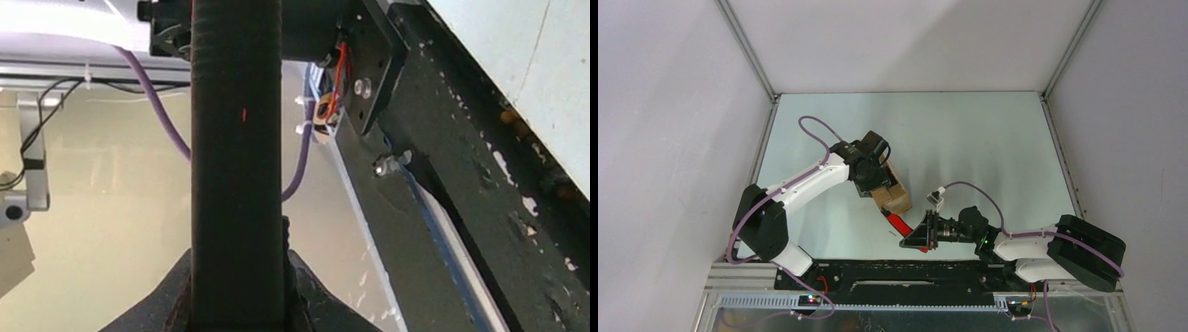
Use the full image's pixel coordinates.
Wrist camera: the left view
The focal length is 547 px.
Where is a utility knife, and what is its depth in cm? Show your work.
Pixel: (236, 79)
Edges: (191, 192), (280, 192)
Size in pixels = 280 - 191 = 89 px
Physical size ≈ 1.6 cm
Distance from the camera = focal length * physical size / size in pixels = 547 * 1.6 / 89 = 9.8 cm
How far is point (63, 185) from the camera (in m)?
0.926
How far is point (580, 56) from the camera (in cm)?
20.2
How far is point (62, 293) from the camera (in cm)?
115.4
